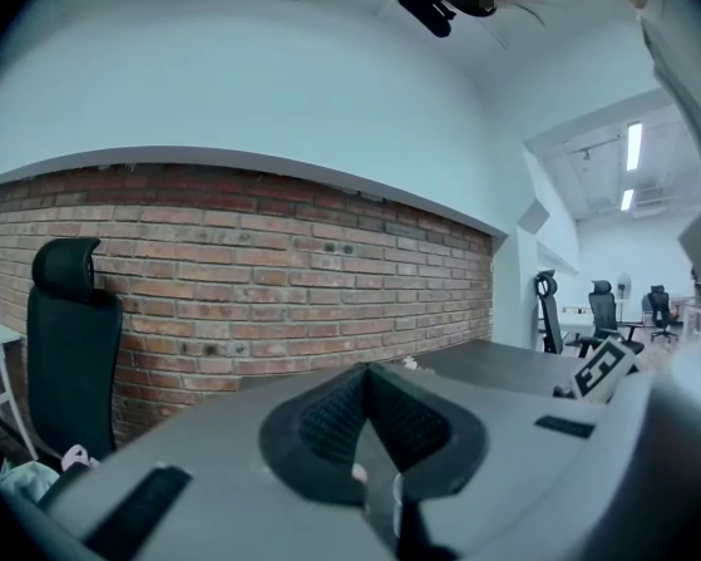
A string stretched from the spot at pixel <270, 353> to the spot at pixel <331, 325> would measure 22.5 cm.
From the lens, the spot at pixel <270, 353> is about 58.2 cm away.
In this image, the depth of the spot at pixel <331, 325> is roughly 66.2 cm.
As the crow flies, the spot at pixel <511, 328> to the spot at pixel <511, 323> is 3.3 cm.
The z-distance from the camera to the spot at pixel <309, 259> is 63.8 cm.
The image puts the spot at pixel <511, 328> at a depth of 95.3 cm.
Measured from the camera, the spot at pixel <400, 340> is 77.0 cm away.
The distance between the lens and the spot at pixel <511, 323> is 95.6 cm.
